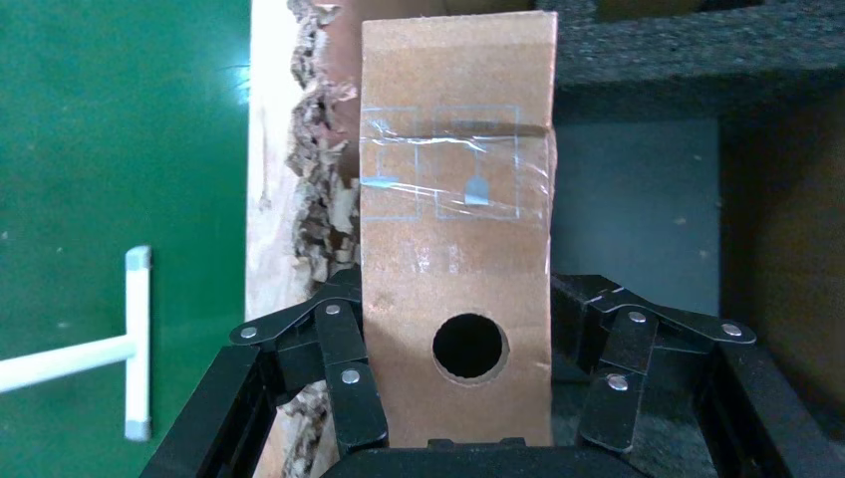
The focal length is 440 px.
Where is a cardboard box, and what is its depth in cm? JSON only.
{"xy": [458, 158], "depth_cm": 12.1}
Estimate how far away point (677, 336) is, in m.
0.112
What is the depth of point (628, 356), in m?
0.099
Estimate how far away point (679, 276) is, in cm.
30.3
